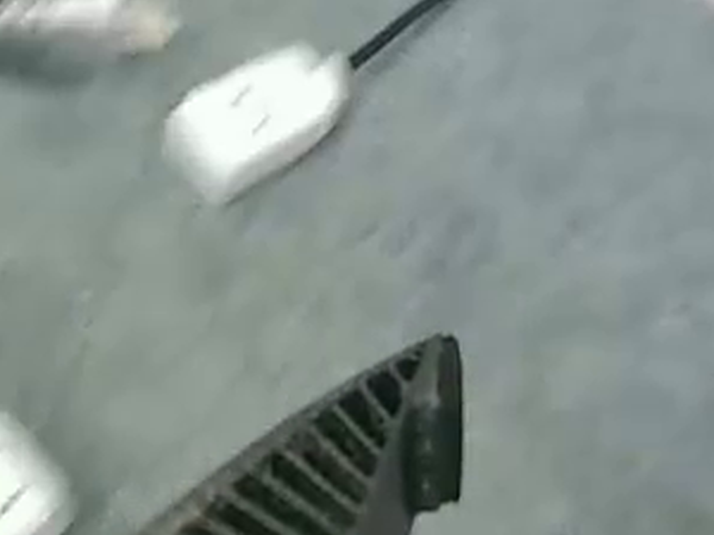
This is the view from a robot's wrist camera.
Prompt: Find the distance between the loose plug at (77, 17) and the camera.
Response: 35.8 cm

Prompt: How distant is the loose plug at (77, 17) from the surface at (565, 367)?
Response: 19.5 cm

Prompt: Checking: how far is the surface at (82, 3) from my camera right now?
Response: 35.9 cm

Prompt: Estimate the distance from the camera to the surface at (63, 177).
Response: 35.1 cm

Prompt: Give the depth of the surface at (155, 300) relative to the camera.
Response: 33.8 cm

